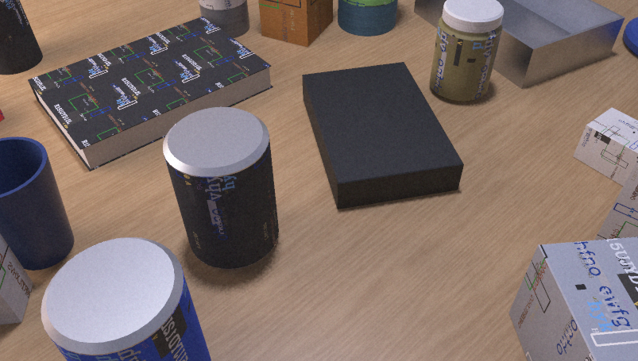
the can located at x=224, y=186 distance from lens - 36.0 centimeters.
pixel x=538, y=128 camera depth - 54.9 centimeters.
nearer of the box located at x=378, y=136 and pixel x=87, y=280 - Pixel x=87, y=280.
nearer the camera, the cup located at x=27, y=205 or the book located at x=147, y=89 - The cup.
